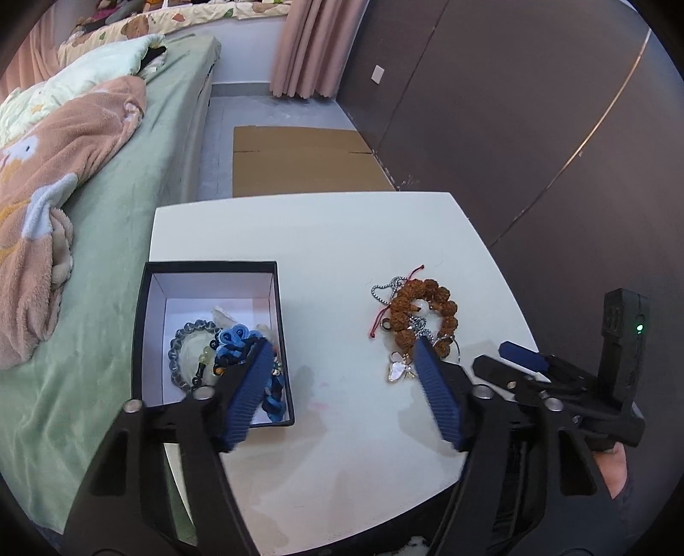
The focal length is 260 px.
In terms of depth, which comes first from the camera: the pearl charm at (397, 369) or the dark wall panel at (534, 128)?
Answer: pearl charm
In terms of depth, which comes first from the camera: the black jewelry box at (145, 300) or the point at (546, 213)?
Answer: black jewelry box at (145, 300)
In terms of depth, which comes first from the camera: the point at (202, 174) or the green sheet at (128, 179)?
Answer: green sheet at (128, 179)
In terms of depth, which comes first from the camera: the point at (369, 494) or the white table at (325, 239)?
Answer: point at (369, 494)
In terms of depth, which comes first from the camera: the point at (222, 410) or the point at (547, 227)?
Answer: point at (222, 410)
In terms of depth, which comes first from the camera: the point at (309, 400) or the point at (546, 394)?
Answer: point at (546, 394)
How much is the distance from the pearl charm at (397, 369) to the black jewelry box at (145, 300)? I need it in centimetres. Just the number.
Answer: 22.2
